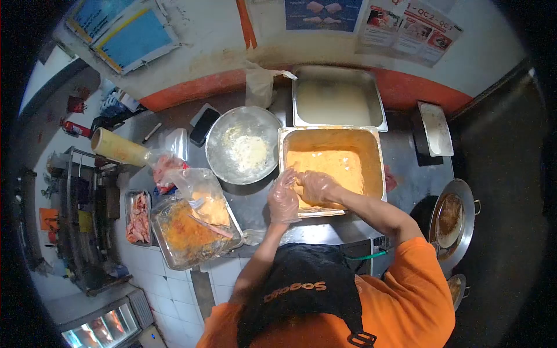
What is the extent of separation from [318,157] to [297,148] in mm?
91

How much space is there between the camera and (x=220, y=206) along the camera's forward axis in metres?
0.58

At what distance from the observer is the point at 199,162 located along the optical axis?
2.211ft

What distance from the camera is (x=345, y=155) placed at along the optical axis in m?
0.65

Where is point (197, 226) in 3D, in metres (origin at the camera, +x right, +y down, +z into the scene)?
(-0.344, 0.205, 0.628)

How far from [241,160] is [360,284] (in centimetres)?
55.7

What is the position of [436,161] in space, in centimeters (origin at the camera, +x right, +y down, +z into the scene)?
(95.1, -8.3, 80.3)

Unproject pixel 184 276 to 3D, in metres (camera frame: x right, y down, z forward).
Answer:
(-0.976, 0.999, 1.328)

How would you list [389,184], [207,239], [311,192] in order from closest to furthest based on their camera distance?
[311,192] → [207,239] → [389,184]

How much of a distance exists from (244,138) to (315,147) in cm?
27.6

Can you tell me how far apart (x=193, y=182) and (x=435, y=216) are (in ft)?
3.40

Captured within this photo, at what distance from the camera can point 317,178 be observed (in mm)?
531

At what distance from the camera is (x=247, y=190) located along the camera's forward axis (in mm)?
642

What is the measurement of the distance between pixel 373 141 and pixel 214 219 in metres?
0.60

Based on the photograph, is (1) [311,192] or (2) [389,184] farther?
(2) [389,184]

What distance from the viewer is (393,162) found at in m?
0.90

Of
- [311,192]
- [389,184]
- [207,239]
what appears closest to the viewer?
[311,192]

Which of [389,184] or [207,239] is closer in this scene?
[207,239]

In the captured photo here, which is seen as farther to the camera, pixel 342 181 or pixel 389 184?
pixel 389 184

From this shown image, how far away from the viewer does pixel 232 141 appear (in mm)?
654

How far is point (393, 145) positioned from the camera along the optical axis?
909 millimetres

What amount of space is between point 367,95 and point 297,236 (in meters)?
0.61

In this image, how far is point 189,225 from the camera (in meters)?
0.63
